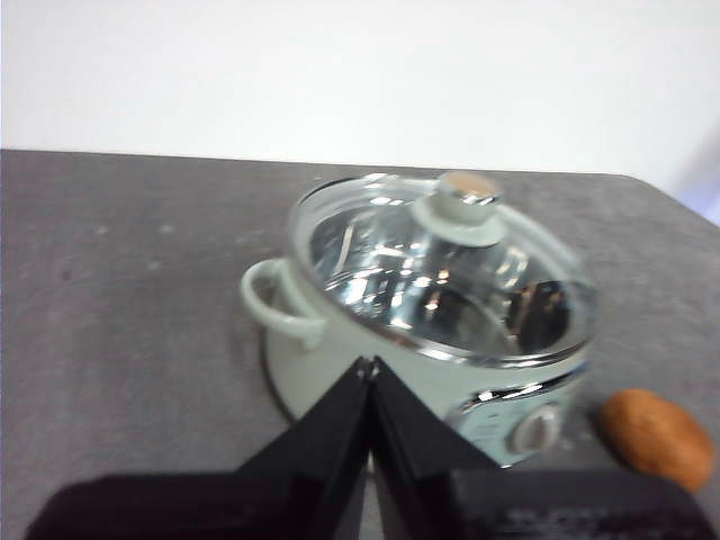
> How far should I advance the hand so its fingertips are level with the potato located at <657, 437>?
Something like 22.2 cm.
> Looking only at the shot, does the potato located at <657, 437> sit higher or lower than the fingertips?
In the shot, the potato located at <657, 437> appears lower than the fingertips.
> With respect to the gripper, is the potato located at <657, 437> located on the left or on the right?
Right, that's it.
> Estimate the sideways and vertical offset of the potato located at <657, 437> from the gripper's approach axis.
It's 23.0 cm right and 19.5 cm down.
